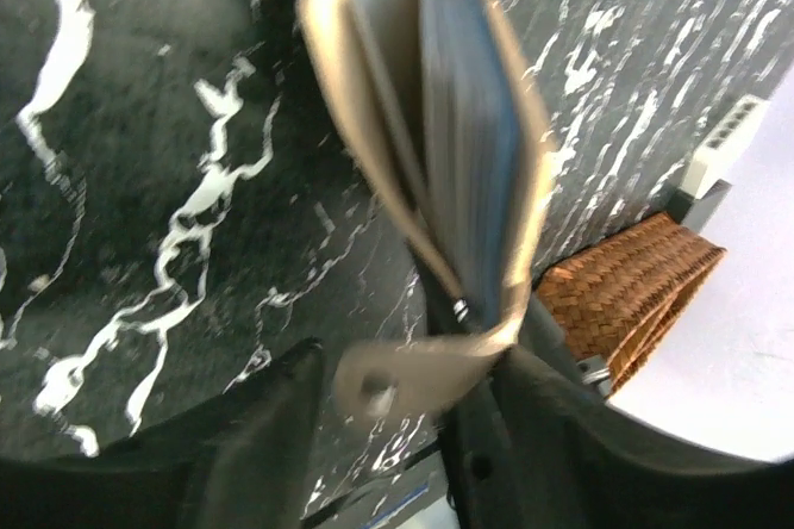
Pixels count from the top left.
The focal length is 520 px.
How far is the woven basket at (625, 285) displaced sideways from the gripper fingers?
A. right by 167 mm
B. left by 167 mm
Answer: A
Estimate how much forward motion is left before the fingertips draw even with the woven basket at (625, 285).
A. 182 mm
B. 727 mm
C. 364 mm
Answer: A
